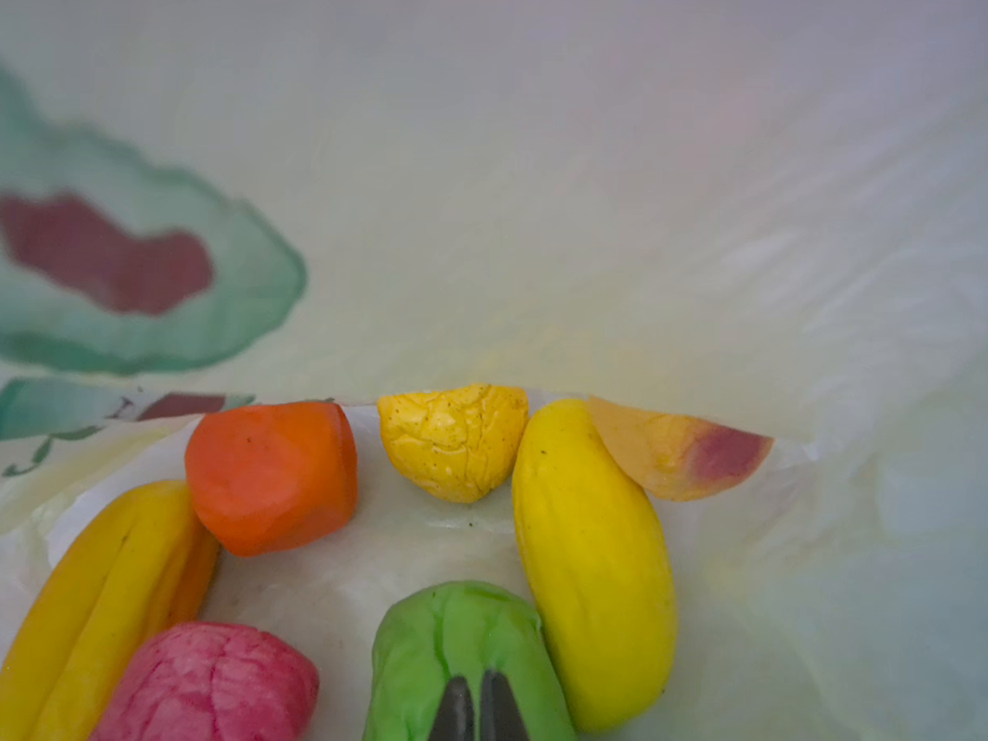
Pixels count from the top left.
### If the long yellow fruit near <594, 562> tows the green fruit near <428, 638> behind it, which way is the pair heading in the image, right or left?
a: left
b: right
b

### Which is horizontally closer to the right edge of the image, the long yellow fruit near <594, 562> or the green fruit near <428, 638>?
a: the green fruit
b: the long yellow fruit
b

